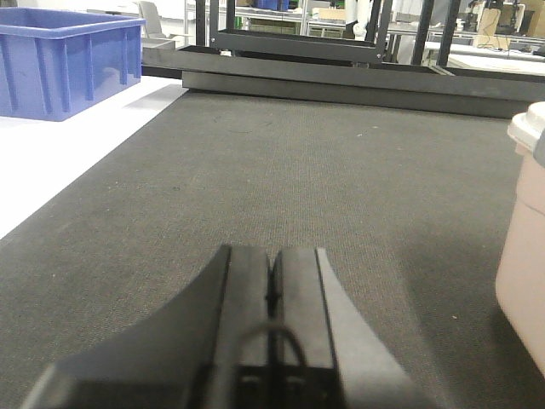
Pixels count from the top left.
the blue crate near (x=64, y=60) further than 40 centimeters from cam

Yes

Between the surface at (x=242, y=232) and the surface at (x=127, y=345), which is at greater depth? Use a full sentence.

Of the surface at (x=242, y=232) and the surface at (x=127, y=345), the one with the larger depth is the surface at (x=242, y=232).

For this image, determine the depth of the surface at (x=295, y=355). Use a full sentence.

The camera is separated from the surface at (x=295, y=355) by 7.4 centimeters.

Would the surface at (x=456, y=80) be farther from the viewpoint than the surface at (x=132, y=364)?

Yes

How far is the surface at (x=233, y=337) from where the picture was taken? Use a full sentence.

The surface at (x=233, y=337) sits 7.5 centimeters from the camera.

What's the distance to the surface at (x=279, y=121) from the camera position? Use a full sentence.

The distance between the lens and the surface at (x=279, y=121) is 79.2 centimeters.

In the actual world, the surface at (x=295, y=355) is how far from the surface at (x=456, y=80)? Use a full sentence.

The distance of the surface at (x=295, y=355) from the surface at (x=456, y=80) is about 102.1 centimeters.

